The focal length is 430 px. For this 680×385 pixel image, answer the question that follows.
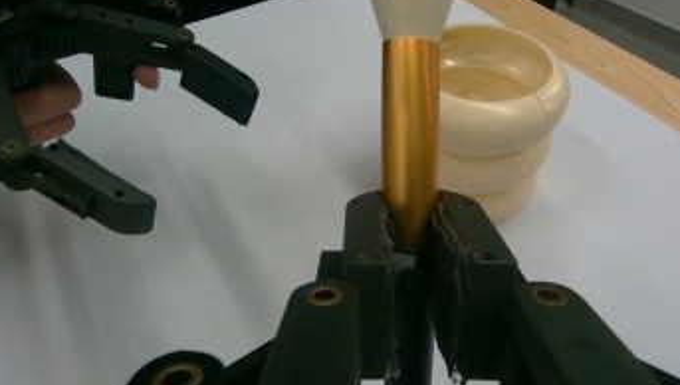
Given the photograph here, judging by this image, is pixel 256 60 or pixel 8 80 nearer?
pixel 8 80

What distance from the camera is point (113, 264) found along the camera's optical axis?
29.0 cm

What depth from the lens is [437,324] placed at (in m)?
0.089

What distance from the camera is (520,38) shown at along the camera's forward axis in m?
0.258

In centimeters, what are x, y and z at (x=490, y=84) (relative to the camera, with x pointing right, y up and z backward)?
(10.0, 7.2, -28.2)

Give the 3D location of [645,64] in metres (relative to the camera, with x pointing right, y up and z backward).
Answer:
(0.309, 0.130, -0.418)

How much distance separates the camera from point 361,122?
36.4 cm

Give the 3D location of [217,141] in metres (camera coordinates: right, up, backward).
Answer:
(-0.100, 0.041, -0.362)

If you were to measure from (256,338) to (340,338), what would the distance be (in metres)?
0.203

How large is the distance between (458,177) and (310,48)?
25.8cm

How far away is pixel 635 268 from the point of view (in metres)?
0.252

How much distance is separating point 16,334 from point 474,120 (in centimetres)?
29.1

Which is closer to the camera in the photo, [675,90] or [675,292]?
[675,292]

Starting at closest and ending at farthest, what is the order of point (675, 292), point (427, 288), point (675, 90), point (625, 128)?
point (427, 288) < point (675, 292) < point (625, 128) < point (675, 90)

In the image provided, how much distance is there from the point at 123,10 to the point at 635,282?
1.042ft

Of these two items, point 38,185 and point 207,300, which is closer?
point 38,185

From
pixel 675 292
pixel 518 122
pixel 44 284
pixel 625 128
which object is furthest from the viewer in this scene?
pixel 625 128

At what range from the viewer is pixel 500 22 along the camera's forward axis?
48.6 centimetres

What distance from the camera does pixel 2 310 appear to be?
0.276m

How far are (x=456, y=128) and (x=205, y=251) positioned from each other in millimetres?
181

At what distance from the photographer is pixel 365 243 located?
0.268 feet

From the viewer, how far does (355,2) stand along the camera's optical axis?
496mm

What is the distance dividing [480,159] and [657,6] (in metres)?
1.711
